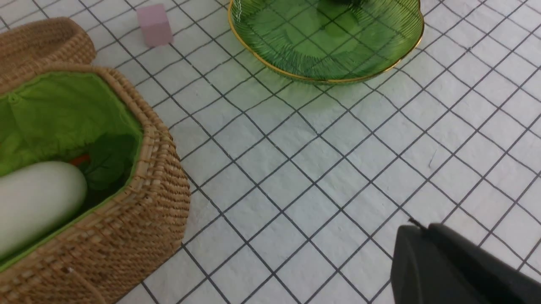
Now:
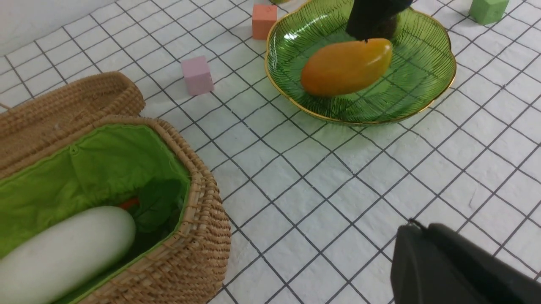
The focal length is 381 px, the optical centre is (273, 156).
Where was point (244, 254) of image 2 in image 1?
[204, 213]
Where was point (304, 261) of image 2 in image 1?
[265, 220]
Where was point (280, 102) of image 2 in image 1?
[244, 58]
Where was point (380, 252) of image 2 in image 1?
[341, 211]
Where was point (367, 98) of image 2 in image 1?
[334, 56]
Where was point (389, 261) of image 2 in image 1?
[350, 220]
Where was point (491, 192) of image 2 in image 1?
[450, 153]
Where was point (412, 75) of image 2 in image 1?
[380, 34]
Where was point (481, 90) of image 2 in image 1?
[447, 52]
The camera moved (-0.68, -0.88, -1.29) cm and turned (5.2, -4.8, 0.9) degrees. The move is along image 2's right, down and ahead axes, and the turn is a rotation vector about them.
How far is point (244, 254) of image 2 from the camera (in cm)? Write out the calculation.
Same point in image 1: (204, 213)
Lens distortion: small
With the camera's turn undone = (204, 213) rotated by (-5.2, 4.8, -0.9) degrees = (237, 249)
Parallax in x = 237 - 244 = -7 px, too small to triangulate
Depth ≈ 40.9 cm
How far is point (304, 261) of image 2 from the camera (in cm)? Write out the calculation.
Same point in image 1: (265, 220)
Lens distortion: small
With the camera's turn undone = (265, 220) rotated by (-5.2, 4.8, -0.9) degrees = (298, 256)
Parallax in x = 298 - 304 = -6 px, too small to triangulate
Depth ≈ 40.1 cm
